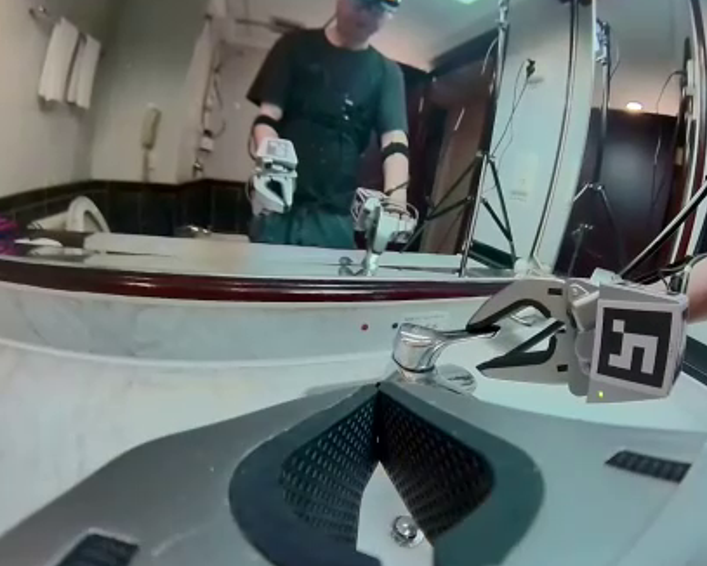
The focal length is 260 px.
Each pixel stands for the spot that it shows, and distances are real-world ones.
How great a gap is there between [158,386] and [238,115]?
2.163 m

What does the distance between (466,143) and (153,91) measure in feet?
6.578

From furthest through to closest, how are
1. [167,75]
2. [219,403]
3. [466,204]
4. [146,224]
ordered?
[146,224] → [167,75] → [466,204] → [219,403]

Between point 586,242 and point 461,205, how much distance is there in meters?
0.456

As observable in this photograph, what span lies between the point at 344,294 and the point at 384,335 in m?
0.111

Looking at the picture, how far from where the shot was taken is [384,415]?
0.342 feet

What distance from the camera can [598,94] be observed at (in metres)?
0.531

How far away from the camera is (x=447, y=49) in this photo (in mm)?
1323

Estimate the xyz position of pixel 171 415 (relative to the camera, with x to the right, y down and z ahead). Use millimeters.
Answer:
(-207, 155, 258)

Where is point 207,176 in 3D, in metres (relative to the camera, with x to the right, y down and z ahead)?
(-1.195, -0.832, 1.879)

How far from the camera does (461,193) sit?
802 millimetres

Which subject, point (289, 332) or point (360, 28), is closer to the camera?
point (289, 332)

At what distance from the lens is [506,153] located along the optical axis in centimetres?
89.9

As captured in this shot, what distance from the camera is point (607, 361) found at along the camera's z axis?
0.454 feet

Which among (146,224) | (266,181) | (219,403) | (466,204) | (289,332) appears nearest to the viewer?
(219,403)

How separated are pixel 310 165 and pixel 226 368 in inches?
26.71

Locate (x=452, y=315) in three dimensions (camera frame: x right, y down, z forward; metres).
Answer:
(0.177, 0.061, 0.453)

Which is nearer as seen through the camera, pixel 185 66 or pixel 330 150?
pixel 330 150

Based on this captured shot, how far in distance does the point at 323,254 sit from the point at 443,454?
0.832 meters

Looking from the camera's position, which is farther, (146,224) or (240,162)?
(240,162)

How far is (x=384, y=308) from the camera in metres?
0.397

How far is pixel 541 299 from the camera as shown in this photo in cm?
21.1

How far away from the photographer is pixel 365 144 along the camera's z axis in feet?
2.739
